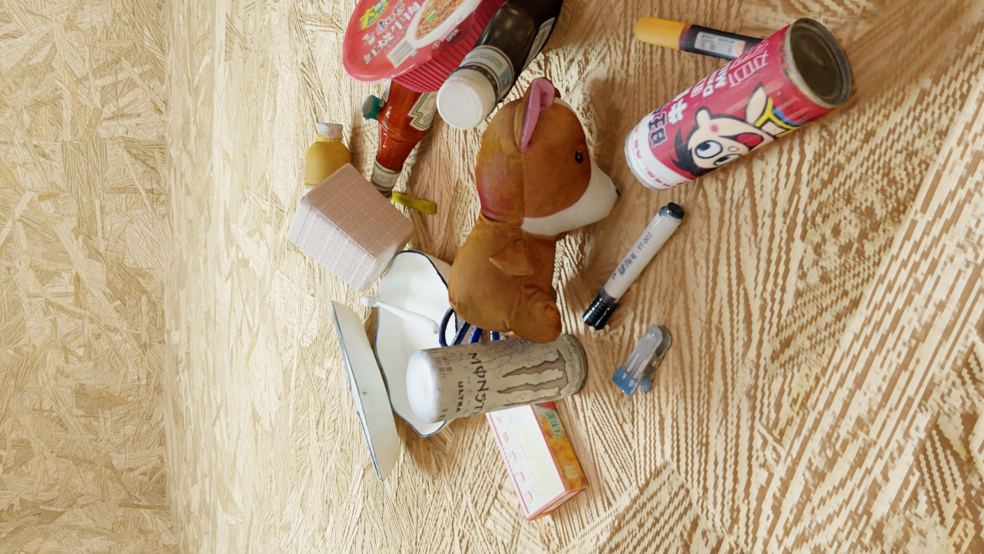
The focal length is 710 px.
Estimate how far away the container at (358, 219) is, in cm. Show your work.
Opposite edges: (302, 197), (387, 267)
True size ≈ 12.8 cm
Apparent size = √((387 - 302)² + (267 - 197)²) = 110 px
Depth = focal length · true size / apparent size = 710 · 12.8 / 110 = 82.6 cm
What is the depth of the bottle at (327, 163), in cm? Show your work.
Opposite edges: (316, 123), (313, 188)
True size ≈ 9.3 cm
Apparent size = √((316 - 313)² + (188 - 123)²) = 65 px
Depth = focal length · true size / apparent size = 710 · 9.3 / 65 = 101.6 cm
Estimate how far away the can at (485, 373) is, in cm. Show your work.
Opposite edges: (405, 388), (587, 366)
True size ≈ 15.1 cm
Apparent size = √((587 - 405)² + (388 - 366)²) = 183 px
Depth = focal length · true size / apparent size = 710 · 15.1 / 183 = 58.6 cm
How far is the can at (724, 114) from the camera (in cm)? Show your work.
Opposite edges: (631, 171), (841, 48)
True size ≈ 15.0 cm
Apparent size = √((841 - 631)² + (171 - 48)²) = 243 px
Depth = focal length · true size / apparent size = 710 · 15.0 / 243 = 43.8 cm
